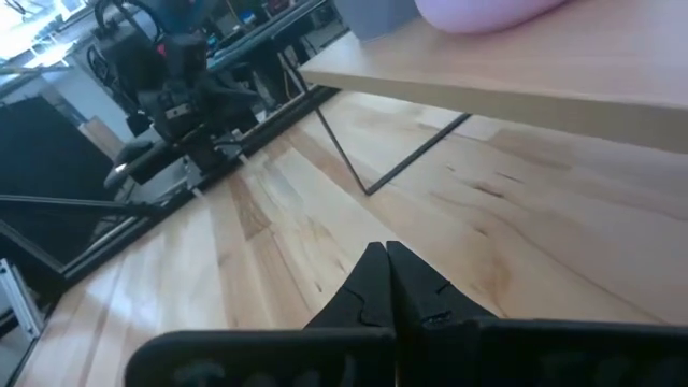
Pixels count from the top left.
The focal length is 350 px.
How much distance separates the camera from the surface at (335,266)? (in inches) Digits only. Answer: 12.5
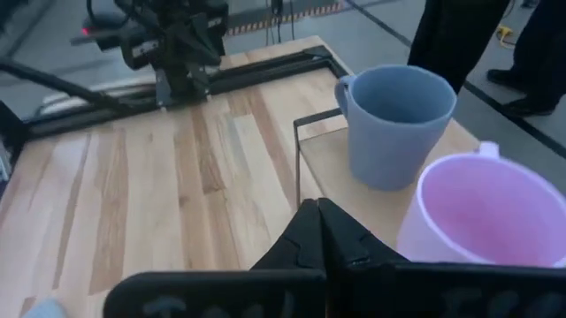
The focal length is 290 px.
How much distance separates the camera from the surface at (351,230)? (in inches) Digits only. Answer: 3.0
